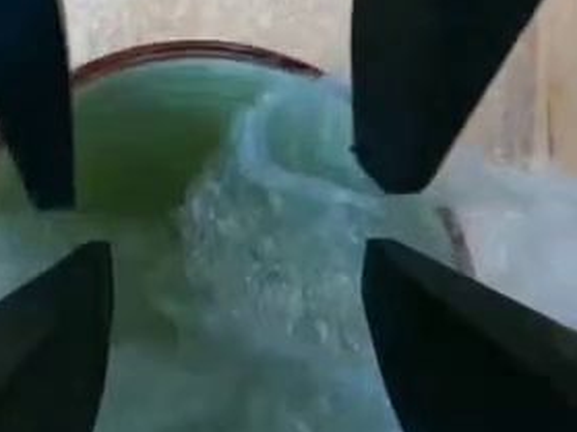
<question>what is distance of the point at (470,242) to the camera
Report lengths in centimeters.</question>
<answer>Looks like 24 centimeters.</answer>
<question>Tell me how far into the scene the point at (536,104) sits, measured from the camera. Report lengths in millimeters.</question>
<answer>I'd estimate 259 millimeters.</answer>
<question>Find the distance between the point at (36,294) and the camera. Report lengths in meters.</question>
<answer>Somewhere near 0.08 meters.</answer>
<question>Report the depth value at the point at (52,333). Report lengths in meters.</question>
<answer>It's roughly 0.07 meters from the lens.</answer>
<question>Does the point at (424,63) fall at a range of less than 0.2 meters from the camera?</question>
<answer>Yes</answer>
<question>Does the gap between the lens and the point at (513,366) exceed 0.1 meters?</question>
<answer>No</answer>
